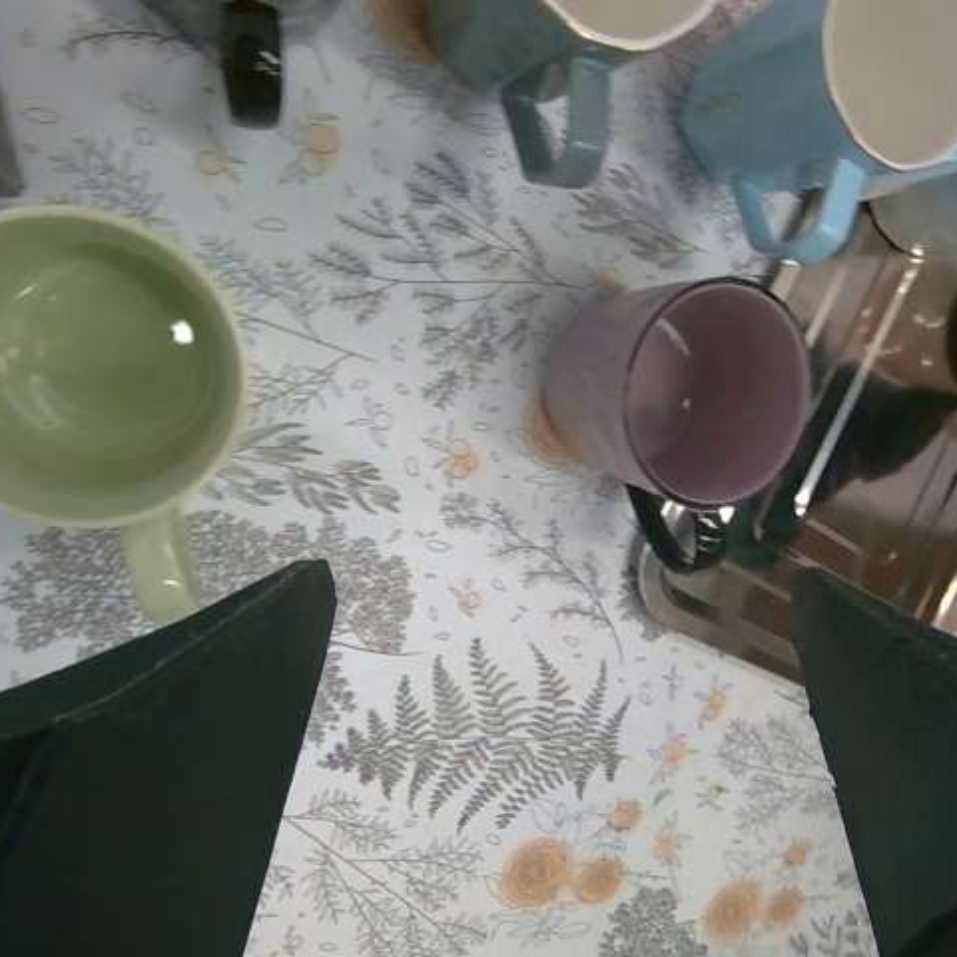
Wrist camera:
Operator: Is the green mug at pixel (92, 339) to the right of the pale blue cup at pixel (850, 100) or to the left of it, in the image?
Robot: Left.
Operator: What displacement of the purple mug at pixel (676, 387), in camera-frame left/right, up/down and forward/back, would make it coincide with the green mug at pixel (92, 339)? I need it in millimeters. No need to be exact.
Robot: Left: 228 mm, up: 6 mm, back: 100 mm.
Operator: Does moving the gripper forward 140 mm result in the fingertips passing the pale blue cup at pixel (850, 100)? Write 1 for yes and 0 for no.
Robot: 0
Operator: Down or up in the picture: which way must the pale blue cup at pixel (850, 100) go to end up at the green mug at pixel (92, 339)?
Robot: Down.
